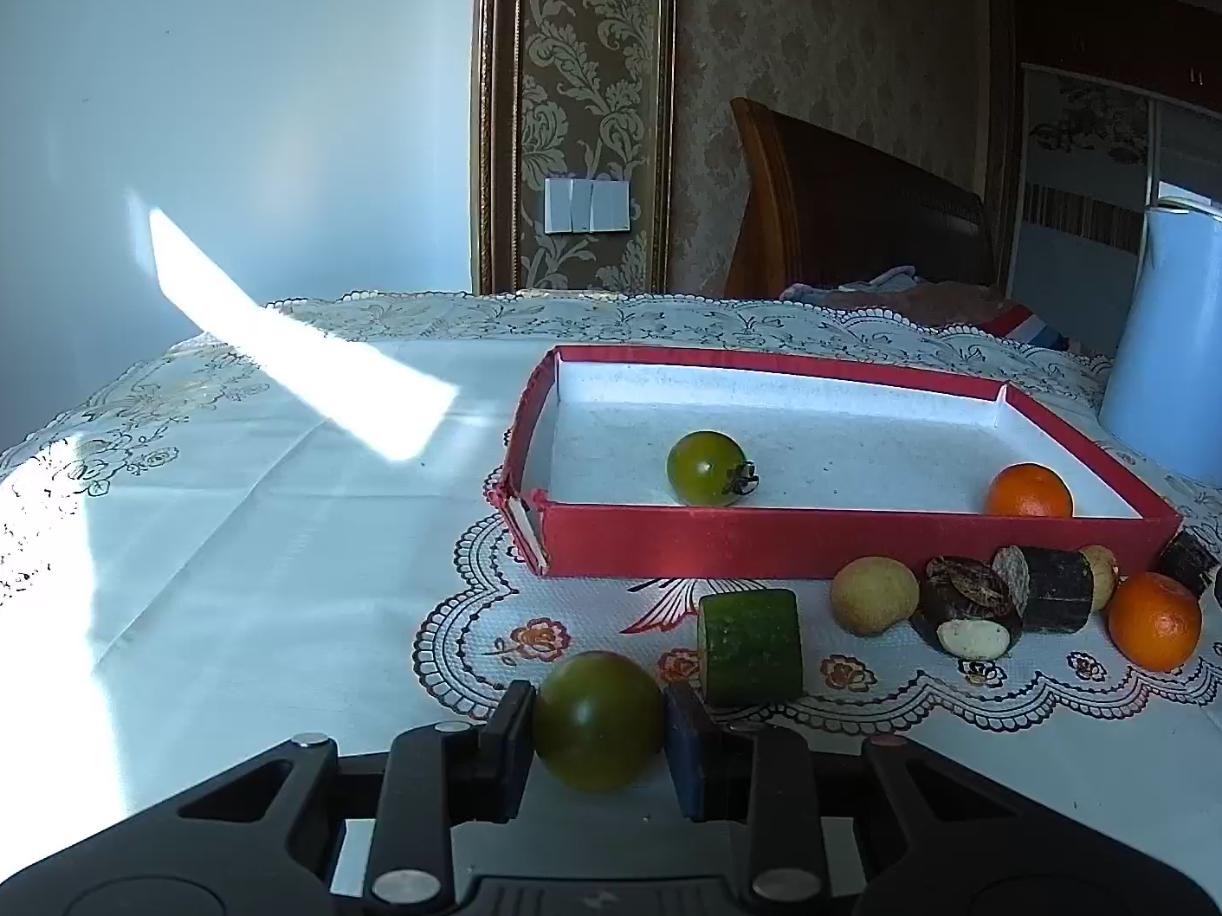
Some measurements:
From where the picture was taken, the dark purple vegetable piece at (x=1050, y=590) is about 190 millimetres away.
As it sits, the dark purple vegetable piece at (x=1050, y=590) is 30 millimetres tall.
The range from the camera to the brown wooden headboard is 1261 millimetres.
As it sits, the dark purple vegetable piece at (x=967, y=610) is 22 millimetres tall.
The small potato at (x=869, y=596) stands 22 millimetres high.
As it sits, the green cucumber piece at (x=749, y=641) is 28 millimetres tall.
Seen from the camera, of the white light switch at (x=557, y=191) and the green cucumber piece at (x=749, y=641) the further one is the white light switch.
